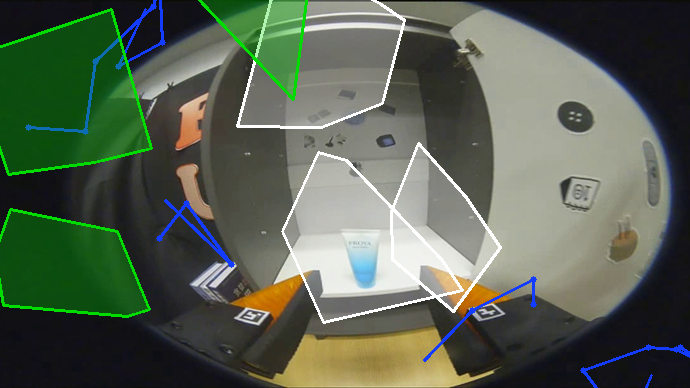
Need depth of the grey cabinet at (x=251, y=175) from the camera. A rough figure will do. 333 millimetres
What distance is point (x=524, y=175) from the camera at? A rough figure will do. 175 millimetres
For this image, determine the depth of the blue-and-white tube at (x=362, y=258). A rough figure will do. 287 millimetres
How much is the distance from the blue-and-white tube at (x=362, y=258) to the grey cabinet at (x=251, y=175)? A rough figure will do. 240 millimetres
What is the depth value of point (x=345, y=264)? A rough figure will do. 399 millimetres
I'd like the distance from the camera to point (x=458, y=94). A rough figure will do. 307 millimetres
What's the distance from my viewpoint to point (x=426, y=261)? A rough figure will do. 367 millimetres
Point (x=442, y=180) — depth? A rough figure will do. 444 millimetres
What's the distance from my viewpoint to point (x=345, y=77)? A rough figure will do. 498 millimetres
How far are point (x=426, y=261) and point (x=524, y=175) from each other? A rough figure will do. 271 millimetres
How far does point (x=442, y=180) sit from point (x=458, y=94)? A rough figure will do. 231 millimetres
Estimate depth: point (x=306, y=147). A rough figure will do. 532 millimetres
